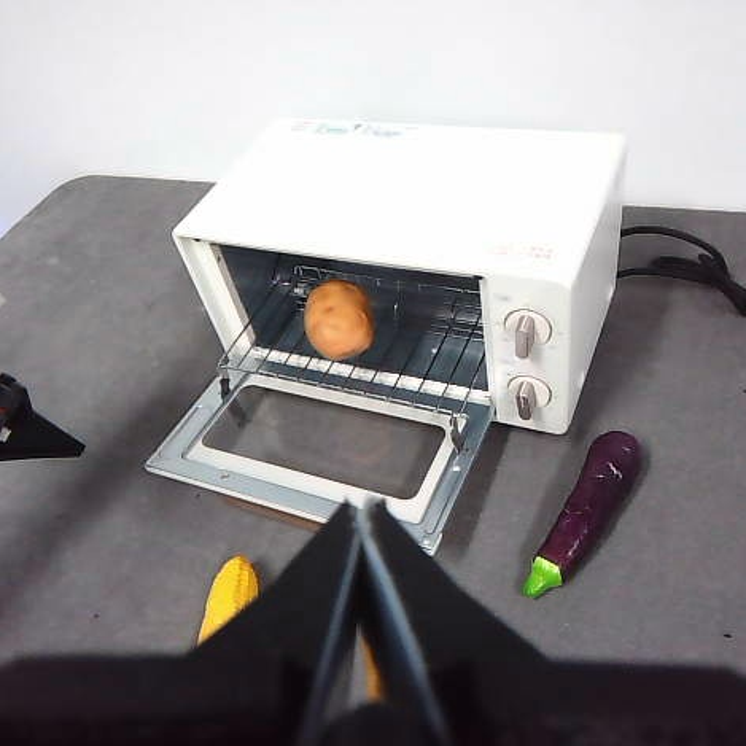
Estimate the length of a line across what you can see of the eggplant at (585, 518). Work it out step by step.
True size ≈ 3.6 cm
Edges: (563, 507), (604, 528)
Size in the image = √((604 − 563)² + (528 − 507)²) = 46 px
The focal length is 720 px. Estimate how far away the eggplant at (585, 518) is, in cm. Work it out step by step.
Depth = focal length × true size ÷ size in the image = 720 × 3.6 ÷ 46 = 56.3 cm
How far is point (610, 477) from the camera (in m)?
0.586
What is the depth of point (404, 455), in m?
0.684
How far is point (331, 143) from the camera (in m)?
0.702
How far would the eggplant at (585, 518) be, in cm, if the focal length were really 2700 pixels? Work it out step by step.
Depth = focal length × true size ÷ size in the image = 2700 × 3.6 ÷ 46 = 211.3 cm
